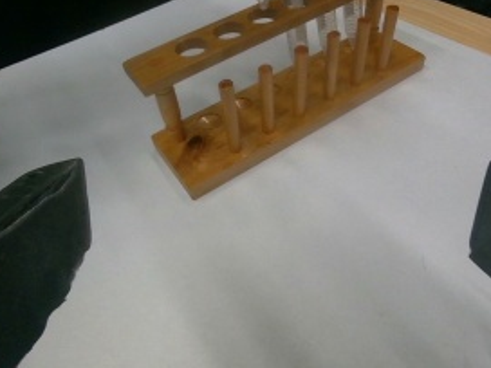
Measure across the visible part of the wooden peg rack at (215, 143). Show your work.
Physical size ≈ 19.5 cm
Opposite edges: (165, 127), (396, 22)
Apparent size = √((396 - 165)² + (127 - 22)²) = 254 px
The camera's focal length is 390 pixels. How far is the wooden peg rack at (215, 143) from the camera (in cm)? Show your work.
Depth = focal length × physical size / apparent size = 390 × 19.5 / 254 = 29.9 cm
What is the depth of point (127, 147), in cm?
32.8
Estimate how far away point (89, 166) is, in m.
0.317
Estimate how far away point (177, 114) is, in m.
0.284
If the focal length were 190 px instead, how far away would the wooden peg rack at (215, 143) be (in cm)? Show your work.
Depth = focal length × physical size / apparent size = 190 × 19.5 / 254 = 14.6 cm
